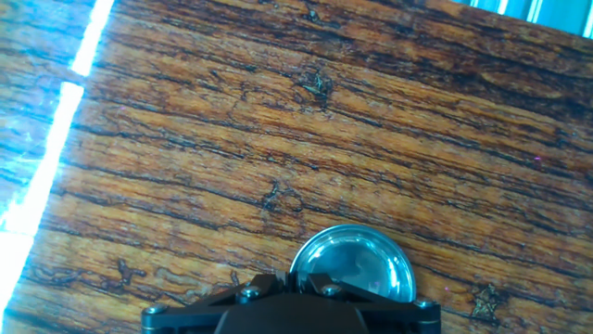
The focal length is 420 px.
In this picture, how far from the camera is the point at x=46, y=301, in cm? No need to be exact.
27 centimeters

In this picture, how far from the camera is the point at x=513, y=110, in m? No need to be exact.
0.27 meters

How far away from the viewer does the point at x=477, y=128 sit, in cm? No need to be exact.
27 centimeters

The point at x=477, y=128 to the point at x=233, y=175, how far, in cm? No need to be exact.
16 centimeters

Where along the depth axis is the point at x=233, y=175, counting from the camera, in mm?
273 millimeters

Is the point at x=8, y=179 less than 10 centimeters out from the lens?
nope

